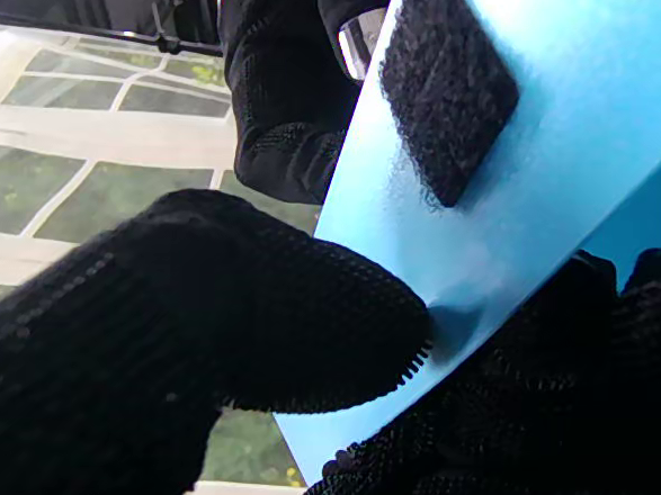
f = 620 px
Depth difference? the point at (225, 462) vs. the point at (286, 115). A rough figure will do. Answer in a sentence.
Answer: From the viewpoint, the point at (225, 462) is farther than the point at (286, 115) by approximately 37 cm.
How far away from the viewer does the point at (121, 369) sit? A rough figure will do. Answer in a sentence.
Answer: The estimated depth of the point at (121, 369) from the camera is 7 cm.
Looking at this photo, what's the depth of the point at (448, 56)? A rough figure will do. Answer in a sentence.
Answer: The point at (448, 56) appears at a camera distance of 10 cm.
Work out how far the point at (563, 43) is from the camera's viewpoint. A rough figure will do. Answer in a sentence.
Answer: The z-distance from the camera to the point at (563, 43) is 8 cm.
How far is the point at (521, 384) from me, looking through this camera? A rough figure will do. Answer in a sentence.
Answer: The distance from the camera to the point at (521, 384) is 9 cm.
